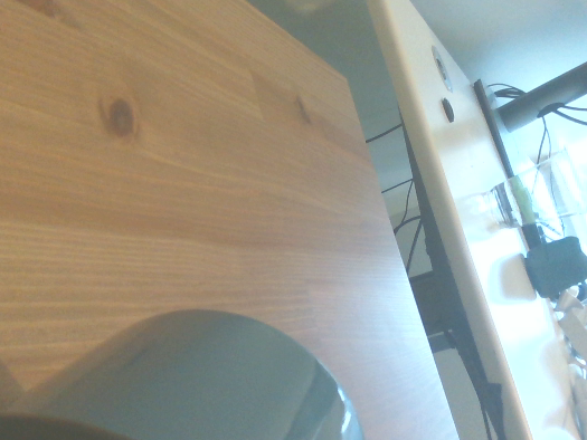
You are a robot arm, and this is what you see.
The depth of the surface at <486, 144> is 103 cm.
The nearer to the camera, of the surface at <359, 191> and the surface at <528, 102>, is the surface at <359, 191>.
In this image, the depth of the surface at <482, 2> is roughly 104 cm.
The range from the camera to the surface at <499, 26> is 111 cm.
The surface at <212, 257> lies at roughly 28 cm from the camera.
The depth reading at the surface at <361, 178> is 50 cm.
